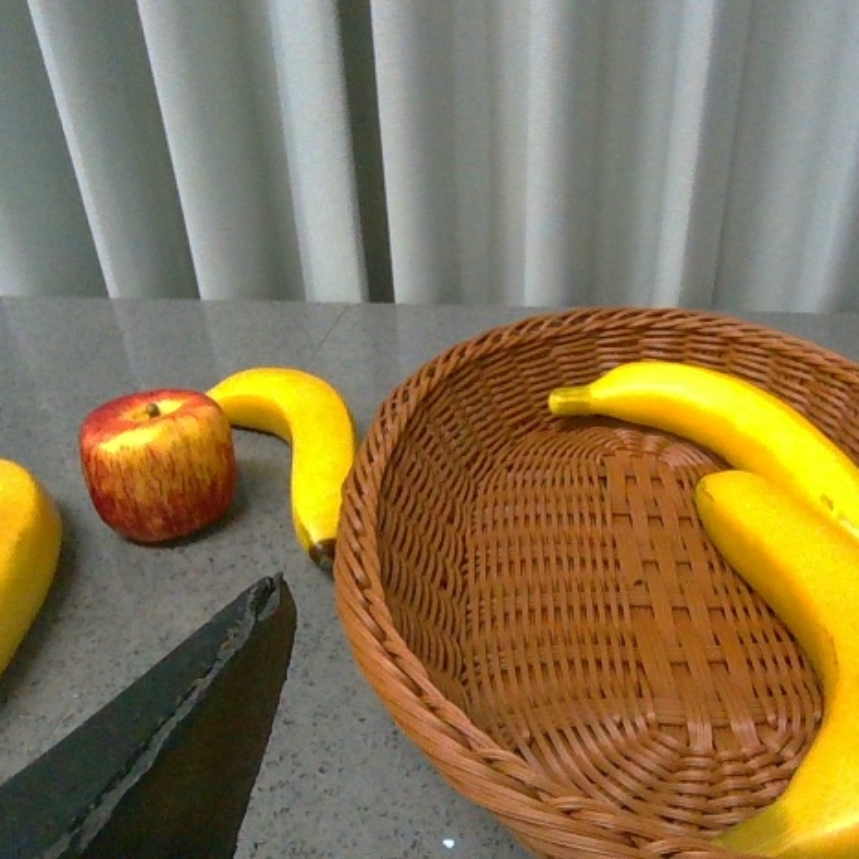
Depth reading at the apple, in centimeters?
Answer: 33 cm.
Where does the apple sit, left or right, with respect to the gripper?
Answer: Left.
whats the distance to the basket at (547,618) from the gripper fingers
In centimeters, please.
Answer: 20 cm.
Give the distance from the end effector fingertips to the yellow banana at (721,412). In centimeters, please.
Answer: 30 cm.
